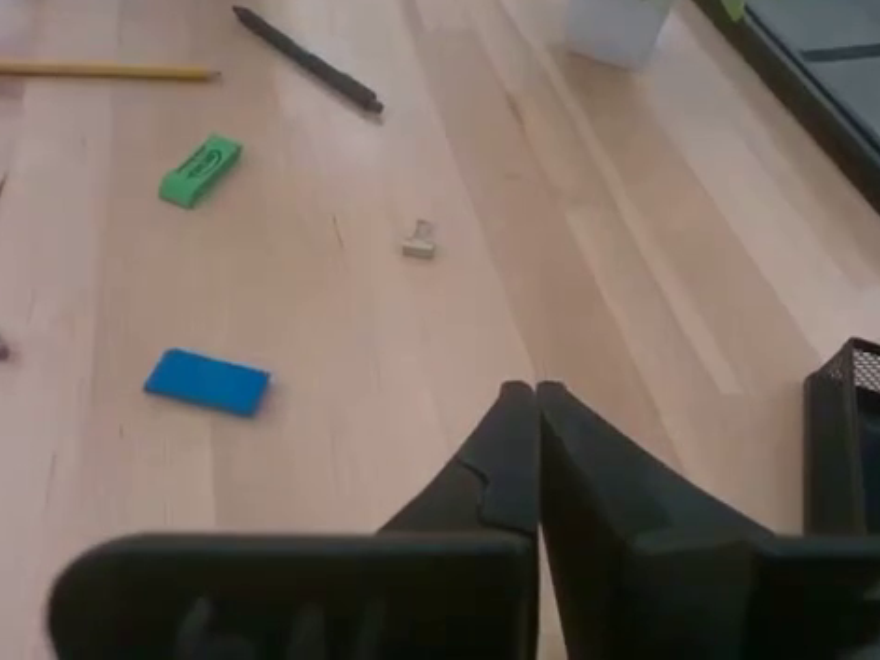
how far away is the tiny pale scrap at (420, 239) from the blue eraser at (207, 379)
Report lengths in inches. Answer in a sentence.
From the blue eraser at (207, 379) to the tiny pale scrap at (420, 239) it is 4.8 in.
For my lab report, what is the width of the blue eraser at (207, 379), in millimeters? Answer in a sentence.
The estimated width of the blue eraser at (207, 379) is 21 mm.
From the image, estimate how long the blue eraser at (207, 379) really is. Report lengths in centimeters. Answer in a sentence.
The estimated length of the blue eraser at (207, 379) is 5.0 cm.
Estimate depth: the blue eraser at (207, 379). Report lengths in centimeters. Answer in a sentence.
The depth of the blue eraser at (207, 379) is 25.3 cm.
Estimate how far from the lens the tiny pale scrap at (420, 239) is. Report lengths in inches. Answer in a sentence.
Along the camera's viewing axis, the tiny pale scrap at (420, 239) is 12.3 in out.
